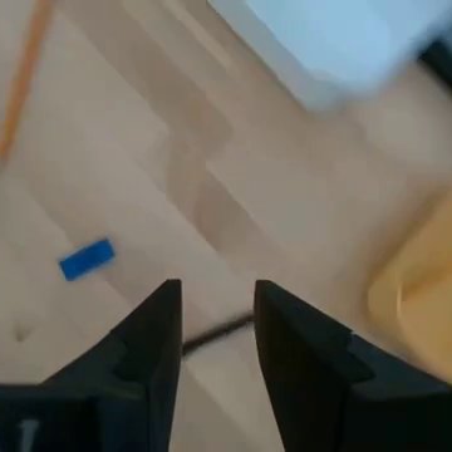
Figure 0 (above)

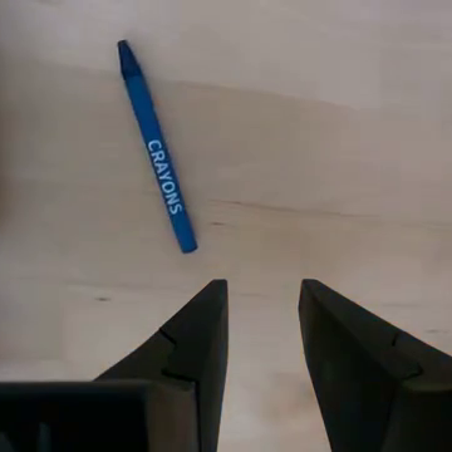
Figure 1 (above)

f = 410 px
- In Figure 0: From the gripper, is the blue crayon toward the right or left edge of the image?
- left
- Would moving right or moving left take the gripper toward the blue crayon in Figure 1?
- left
